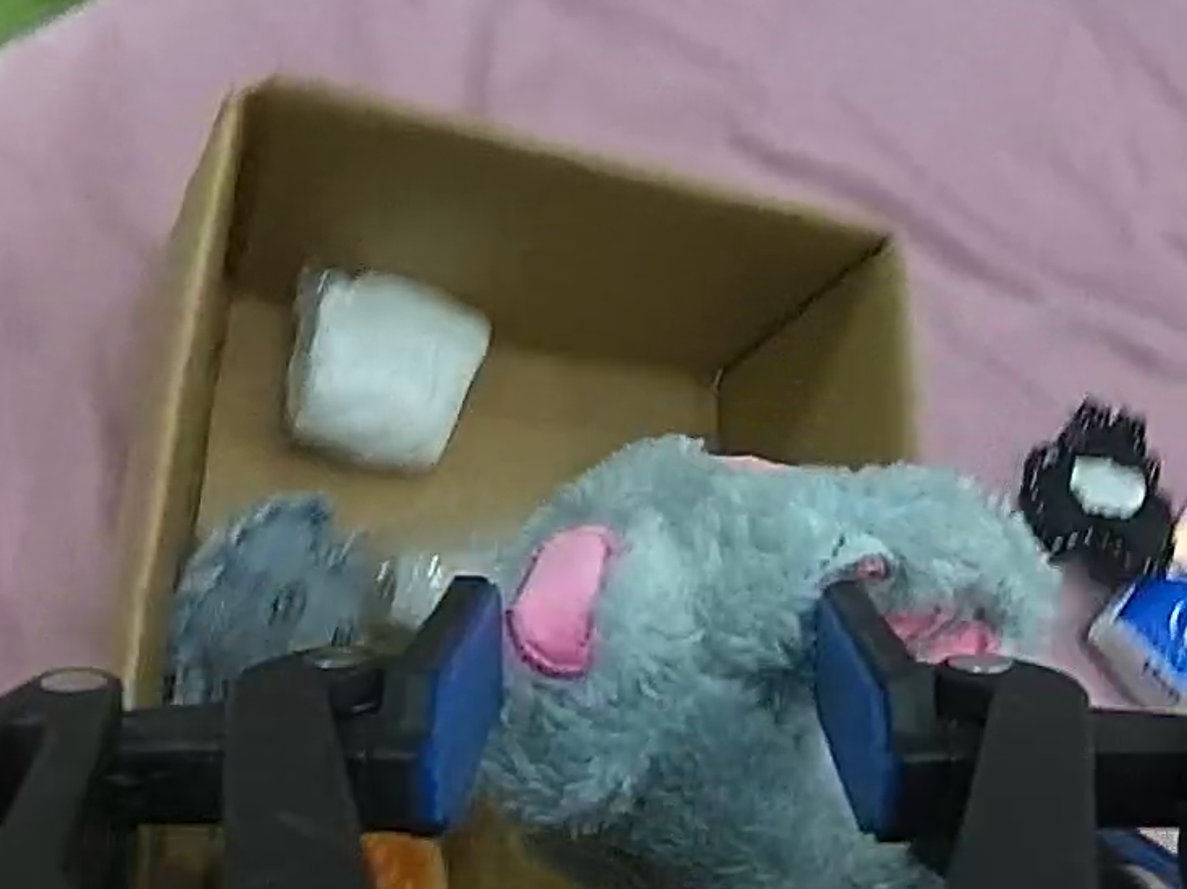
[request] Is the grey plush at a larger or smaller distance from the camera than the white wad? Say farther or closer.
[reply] closer
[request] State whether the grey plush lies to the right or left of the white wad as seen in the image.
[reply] right
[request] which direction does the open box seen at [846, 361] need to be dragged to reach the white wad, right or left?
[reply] left
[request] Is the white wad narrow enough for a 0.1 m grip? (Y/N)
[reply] Y
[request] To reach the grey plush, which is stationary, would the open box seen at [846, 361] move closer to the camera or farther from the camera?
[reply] closer
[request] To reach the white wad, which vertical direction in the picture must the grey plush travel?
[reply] up
